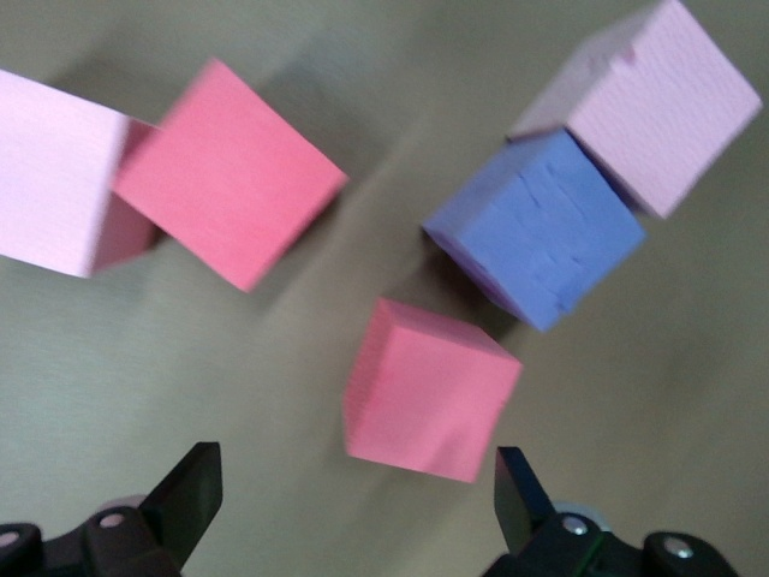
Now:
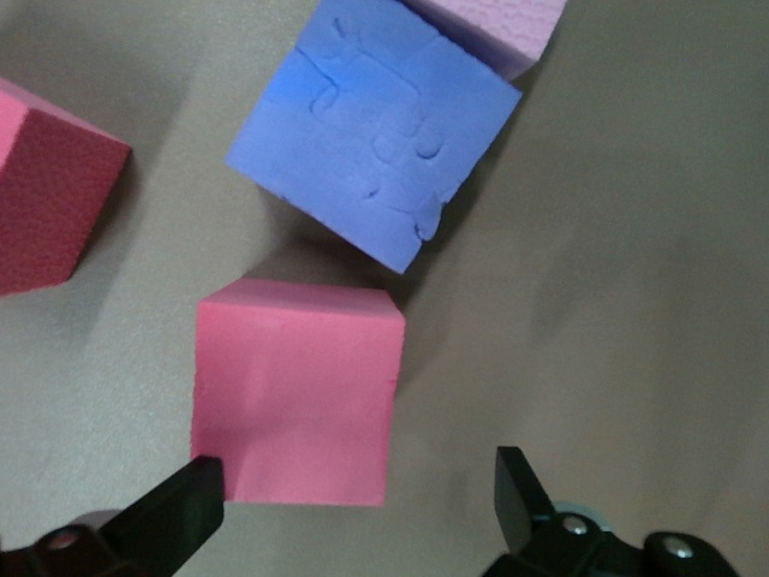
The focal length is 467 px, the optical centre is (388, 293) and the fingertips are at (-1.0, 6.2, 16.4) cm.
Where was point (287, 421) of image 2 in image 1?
[427, 415]
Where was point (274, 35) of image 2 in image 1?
[465, 137]
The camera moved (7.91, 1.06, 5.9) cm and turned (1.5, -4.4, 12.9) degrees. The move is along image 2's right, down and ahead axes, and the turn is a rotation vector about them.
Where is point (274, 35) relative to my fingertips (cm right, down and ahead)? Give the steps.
In image 1: (465, 137)
Lens distortion: small
Corrected for the turn = (465, 137) rotated by (-1.5, 4.4, -12.9) degrees = (465, 131)
Disparity in x = 465 − 274 = 191 px
Pixels from centre = 465 − 388 = 77 px
Depth = (focal length × move right − pixels from centre × move ahead) / disparity = (467 × 7.91 − 77 × 5.9) / 191 = (3693.97 − 454.3) / 191 = 3239.67 / 191 = 17.0 cm
Right of the camera = (x − centre x) × depth / focal length = (274 − 388) × 17.0 / 467 = -4.1 cm
Down from the camera = (y − centre y) × depth / focal length = (35 − 293) × 17.0 / 467 = -9.4 cm
From the fingertips = (right, down, depth) − fingertips = (-4.1, -9.4, 17.0) − (-1.0, 6.2, 16.4) = (-3.1, -15.6, 0.6) cm
Between the fingers? no
